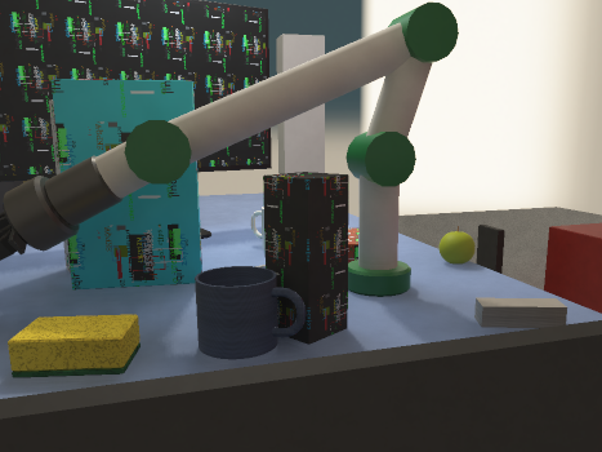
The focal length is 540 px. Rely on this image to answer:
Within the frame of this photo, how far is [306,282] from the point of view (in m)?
0.59

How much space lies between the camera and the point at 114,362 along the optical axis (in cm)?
52.6

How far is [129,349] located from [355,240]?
0.52 m

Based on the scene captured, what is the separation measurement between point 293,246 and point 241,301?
87 millimetres

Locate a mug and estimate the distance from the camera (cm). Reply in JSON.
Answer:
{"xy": [241, 311], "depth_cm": 55.3}

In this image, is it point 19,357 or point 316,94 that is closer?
point 19,357

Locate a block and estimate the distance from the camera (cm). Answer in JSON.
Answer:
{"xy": [520, 313], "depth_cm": 63.6}

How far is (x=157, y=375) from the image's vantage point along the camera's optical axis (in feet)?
1.73

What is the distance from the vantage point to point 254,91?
684 millimetres

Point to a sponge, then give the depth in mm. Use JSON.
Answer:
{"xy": [75, 346], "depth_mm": 522}

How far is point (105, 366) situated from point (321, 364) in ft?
1.07

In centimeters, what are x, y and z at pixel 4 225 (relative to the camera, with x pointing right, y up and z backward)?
(-37.3, 0.1, -68.6)

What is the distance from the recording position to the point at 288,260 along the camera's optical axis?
0.60m

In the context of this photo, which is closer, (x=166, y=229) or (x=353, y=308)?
(x=353, y=308)

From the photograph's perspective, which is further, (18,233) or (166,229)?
(166,229)

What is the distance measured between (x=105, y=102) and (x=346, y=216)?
16.01 inches

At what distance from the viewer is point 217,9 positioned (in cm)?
123.5

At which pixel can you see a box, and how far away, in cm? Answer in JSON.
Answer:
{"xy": [146, 217], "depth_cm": 81.9}

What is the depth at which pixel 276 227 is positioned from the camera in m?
0.61

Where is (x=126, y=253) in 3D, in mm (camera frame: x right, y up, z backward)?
(-265, -42, -824)

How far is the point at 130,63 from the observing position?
1.15 m
